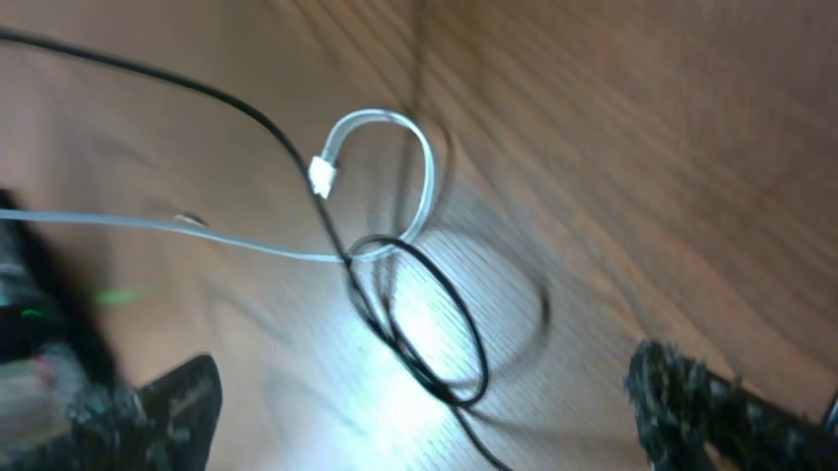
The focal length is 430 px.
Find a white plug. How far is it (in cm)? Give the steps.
Location: (321, 169)
Opposite edges: (314, 191), (326, 161)
Span in pixels = √((326 − 314)² + (191 − 161)²) = 32 px
Physical span ≈ 2.4 cm
Distance from the camera = focal length × physical span / span in pixels = 430 × 2.4 / 32 = 32.2 cm
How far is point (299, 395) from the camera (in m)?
0.328
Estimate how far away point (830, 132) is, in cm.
18.3
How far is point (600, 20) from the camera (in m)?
0.222
